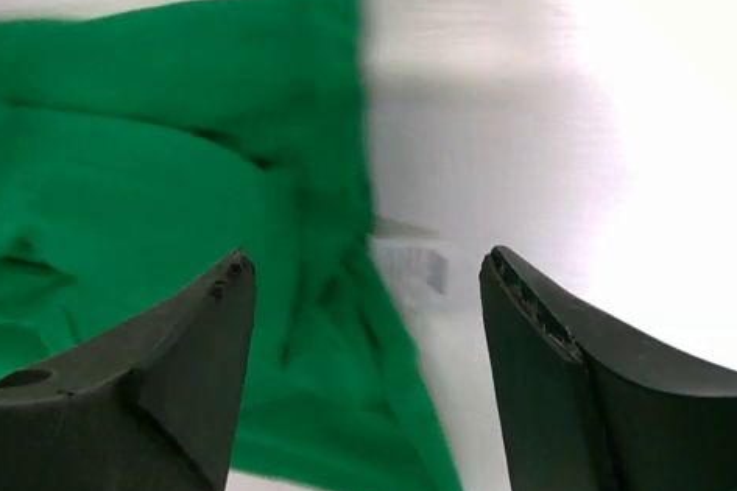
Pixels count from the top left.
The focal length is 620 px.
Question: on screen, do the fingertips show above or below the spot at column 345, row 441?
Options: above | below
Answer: above

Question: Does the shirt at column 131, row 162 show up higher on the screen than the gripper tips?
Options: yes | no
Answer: yes

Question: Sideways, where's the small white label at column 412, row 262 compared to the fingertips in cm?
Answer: right: 1.9 cm

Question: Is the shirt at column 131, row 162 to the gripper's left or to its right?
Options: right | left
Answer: left

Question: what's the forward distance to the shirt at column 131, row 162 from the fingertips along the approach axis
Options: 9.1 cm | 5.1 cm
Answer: 9.1 cm

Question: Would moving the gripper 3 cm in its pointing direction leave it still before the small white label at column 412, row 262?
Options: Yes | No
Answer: Yes

